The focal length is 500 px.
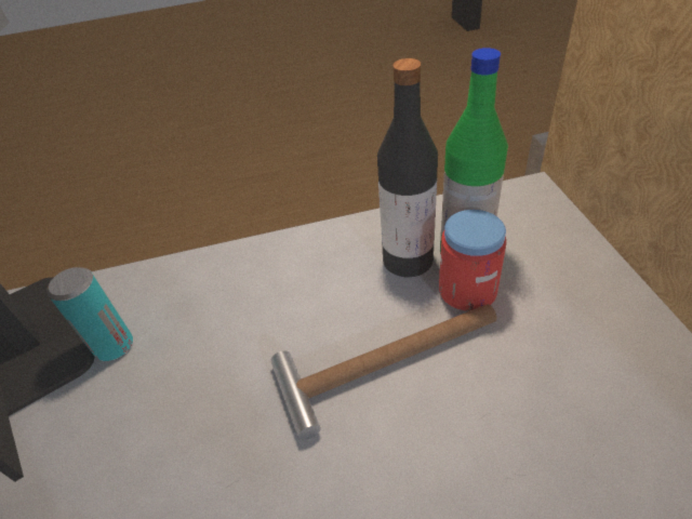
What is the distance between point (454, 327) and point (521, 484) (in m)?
0.193

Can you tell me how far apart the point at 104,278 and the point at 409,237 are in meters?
0.482

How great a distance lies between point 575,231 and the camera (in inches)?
30.33

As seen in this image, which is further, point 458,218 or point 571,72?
point 571,72

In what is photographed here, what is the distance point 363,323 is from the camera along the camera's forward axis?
2.241ft

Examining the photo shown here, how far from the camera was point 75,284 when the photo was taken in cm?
59.4

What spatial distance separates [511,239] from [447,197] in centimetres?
16.4

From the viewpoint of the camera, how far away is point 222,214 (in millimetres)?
2252

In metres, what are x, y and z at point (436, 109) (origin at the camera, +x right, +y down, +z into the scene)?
(0.489, -0.811, 2.729)

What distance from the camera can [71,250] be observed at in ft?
7.126

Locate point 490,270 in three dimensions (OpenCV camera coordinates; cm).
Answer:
(17.8, 1.4, 62.3)

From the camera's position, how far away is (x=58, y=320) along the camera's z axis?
2.376 ft

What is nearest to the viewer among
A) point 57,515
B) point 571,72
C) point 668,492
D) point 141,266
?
point 668,492

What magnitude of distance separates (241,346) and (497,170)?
40.1 cm

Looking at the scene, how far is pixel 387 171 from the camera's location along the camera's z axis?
2.024ft

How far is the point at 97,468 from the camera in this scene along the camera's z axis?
0.572 meters

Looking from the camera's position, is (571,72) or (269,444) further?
(571,72)
